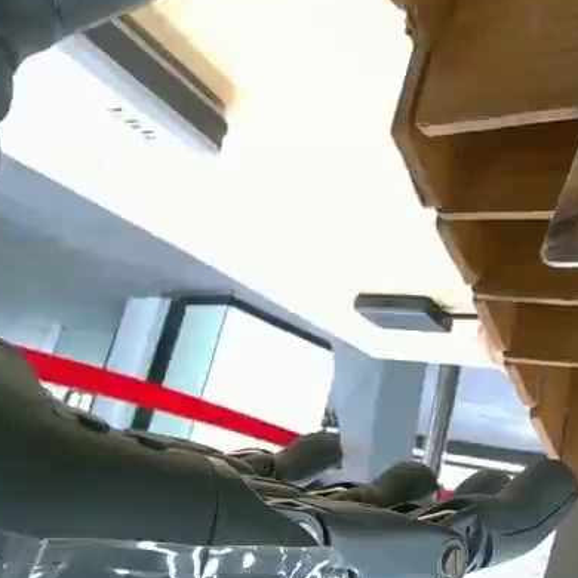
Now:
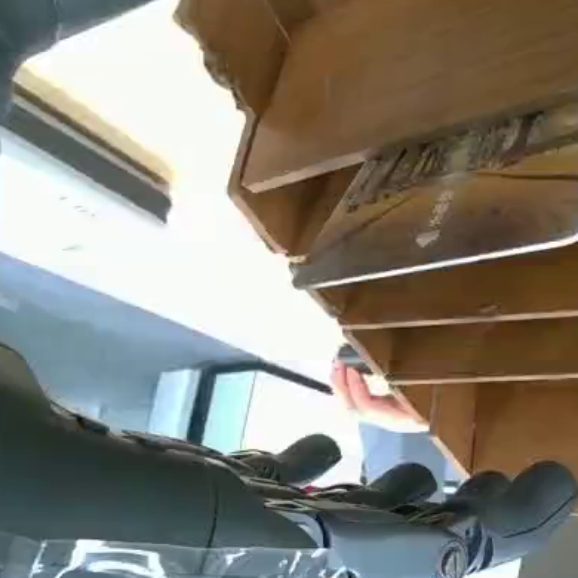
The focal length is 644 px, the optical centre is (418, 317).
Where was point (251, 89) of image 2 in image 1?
[428, 12]
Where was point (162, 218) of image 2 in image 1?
[217, 144]
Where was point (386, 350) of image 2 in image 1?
[509, 324]
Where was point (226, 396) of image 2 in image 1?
[193, 333]
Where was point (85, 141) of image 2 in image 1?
[148, 48]
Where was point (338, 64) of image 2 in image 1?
out of view
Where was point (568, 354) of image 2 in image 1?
out of view
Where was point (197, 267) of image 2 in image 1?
[230, 200]
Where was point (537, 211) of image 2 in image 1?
out of view
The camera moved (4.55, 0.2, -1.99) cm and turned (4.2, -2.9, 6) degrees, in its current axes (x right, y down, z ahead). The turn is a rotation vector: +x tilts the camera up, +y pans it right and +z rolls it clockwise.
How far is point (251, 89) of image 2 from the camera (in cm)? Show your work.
Same point in image 1: (428, 12)
Lens distortion: small
Without the rotation = (428, 12) rotated by (-4.2, 2.9, -6) degrees = (431, 67)
Shift in x = 431 - 251 = 180 px
Pixels from centre = 431 - 418 = 13 px
Depth = (focal length * move right - pixels from centre * move ahead) / shift = (644 * 4.55 - 13 * (-1.99)) / 180 = (2930.2 - (-25.87)) / 180 = 2956.07 / 180 = 16.4 cm
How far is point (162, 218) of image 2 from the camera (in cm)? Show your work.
Same point in image 1: (217, 144)
Lens distortion: small
Without the rotation = (217, 144) rotated by (-4.2, 2.9, -6) degrees = (241, 215)
Shift in x = 241 - 162 = 79 px
Pixels from centre = 241 - 418 = -177 px
Depth = (focal length * move right - pixels from centre * move ahead) / shift = (644 * 4.55 - (-177) * (-1.99)) / 79 = (2930.2 - 352.23) / 79 = 2577.97 / 79 = 32.6 cm
